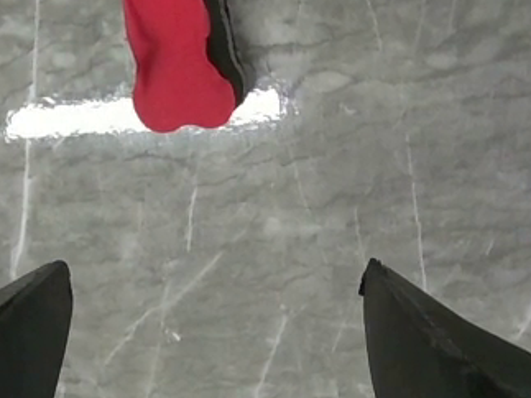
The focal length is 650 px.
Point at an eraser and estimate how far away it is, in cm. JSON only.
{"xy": [175, 22], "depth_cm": 21.7}
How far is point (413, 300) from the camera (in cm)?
11.9
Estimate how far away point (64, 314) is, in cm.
14.8
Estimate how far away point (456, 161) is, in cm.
23.5
